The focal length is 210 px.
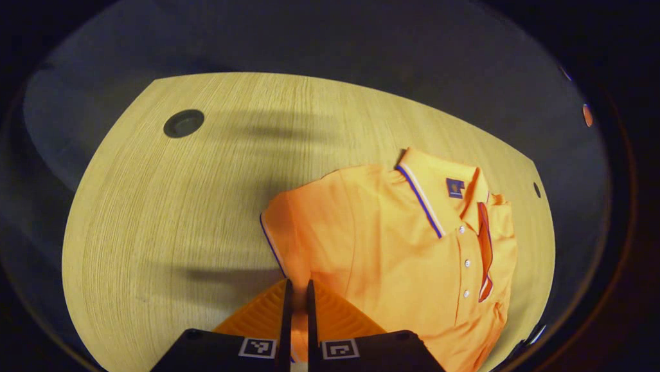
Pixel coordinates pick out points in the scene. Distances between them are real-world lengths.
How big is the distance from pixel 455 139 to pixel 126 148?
1.677 feet

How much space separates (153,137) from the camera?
179mm

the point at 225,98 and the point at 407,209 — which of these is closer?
the point at 407,209

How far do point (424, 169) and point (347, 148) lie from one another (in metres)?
0.099

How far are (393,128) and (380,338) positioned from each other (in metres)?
0.281

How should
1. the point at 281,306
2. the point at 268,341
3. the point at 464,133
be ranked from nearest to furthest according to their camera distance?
the point at 268,341 → the point at 281,306 → the point at 464,133

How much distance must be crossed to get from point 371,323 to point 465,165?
0.293 metres

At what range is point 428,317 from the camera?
0.153 m

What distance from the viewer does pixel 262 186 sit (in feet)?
0.617

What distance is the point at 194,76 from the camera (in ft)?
0.806

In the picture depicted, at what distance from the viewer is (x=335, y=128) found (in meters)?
0.248

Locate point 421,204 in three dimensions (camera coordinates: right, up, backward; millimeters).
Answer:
(102, -22, -213)

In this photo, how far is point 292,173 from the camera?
203 mm

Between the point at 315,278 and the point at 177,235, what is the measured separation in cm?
13.1

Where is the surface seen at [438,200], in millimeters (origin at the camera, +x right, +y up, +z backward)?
(130, -17, -221)

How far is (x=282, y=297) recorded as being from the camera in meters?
0.109

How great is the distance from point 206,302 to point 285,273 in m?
0.078

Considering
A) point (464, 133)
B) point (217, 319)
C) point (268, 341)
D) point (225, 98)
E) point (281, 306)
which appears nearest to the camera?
point (268, 341)

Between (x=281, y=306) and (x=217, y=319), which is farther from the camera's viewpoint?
(x=217, y=319)

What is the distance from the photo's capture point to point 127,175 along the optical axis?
0.148 meters

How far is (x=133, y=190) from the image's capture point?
0.144m

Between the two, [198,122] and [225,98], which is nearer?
[198,122]

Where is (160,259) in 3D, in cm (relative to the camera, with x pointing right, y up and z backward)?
(-15.0, -7.3, -12.6)
